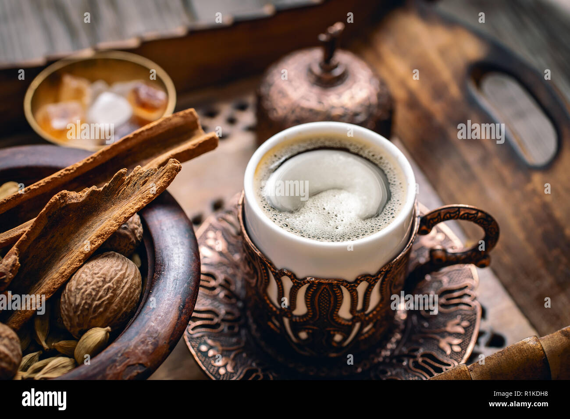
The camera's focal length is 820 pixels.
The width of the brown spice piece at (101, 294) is 24mm.
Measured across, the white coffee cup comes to 57mm.
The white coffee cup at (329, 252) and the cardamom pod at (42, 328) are 99mm apart.
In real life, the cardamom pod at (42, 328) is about 15mm long.
